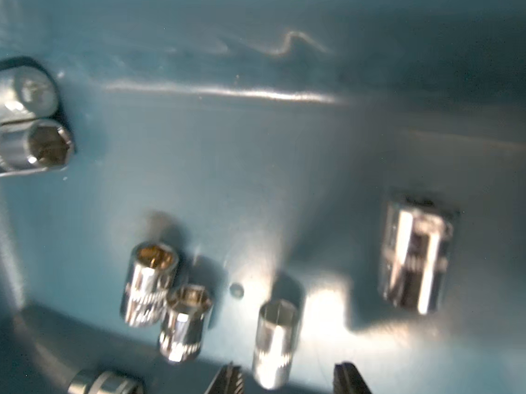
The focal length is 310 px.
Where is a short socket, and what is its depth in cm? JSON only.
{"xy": [148, 279], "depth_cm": 10.6}
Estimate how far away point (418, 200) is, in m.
0.088
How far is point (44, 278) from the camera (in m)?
0.134
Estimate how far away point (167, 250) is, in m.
0.112
